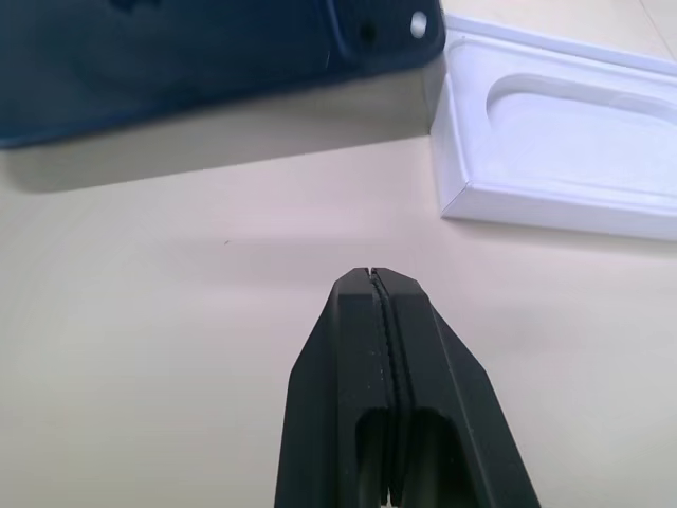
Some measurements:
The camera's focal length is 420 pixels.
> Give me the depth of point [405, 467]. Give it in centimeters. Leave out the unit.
6.2
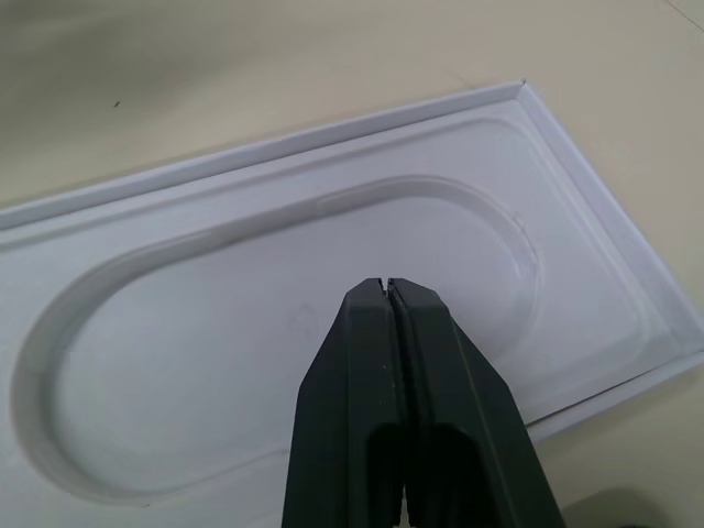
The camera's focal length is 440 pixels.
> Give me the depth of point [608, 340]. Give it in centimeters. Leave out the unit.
10.9
